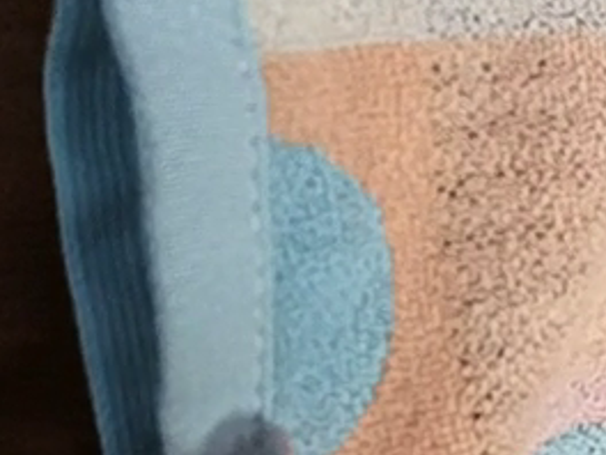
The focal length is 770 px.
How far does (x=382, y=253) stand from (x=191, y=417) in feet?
0.107

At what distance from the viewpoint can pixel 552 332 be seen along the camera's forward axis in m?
0.118

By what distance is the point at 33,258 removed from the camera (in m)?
0.096

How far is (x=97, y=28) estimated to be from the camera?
8.1cm

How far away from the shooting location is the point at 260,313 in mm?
88

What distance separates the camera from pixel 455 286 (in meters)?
0.107

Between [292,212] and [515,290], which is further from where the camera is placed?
[515,290]

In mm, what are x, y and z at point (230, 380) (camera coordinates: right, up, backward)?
(-8, -18, -87)

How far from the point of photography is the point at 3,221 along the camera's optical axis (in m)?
0.095

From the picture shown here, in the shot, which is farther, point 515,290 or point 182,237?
point 515,290

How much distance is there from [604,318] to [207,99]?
0.081 meters

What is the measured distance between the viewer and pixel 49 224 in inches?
3.82

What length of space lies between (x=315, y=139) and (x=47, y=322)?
4.2cm

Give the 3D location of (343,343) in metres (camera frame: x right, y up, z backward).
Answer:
(0.005, -0.015, -0.098)

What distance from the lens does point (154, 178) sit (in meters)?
0.081

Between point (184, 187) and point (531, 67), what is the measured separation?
57mm

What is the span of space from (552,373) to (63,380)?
7.6 centimetres

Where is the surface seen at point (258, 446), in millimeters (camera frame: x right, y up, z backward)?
(-5, -26, -89)

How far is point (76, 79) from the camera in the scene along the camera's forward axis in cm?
8.7
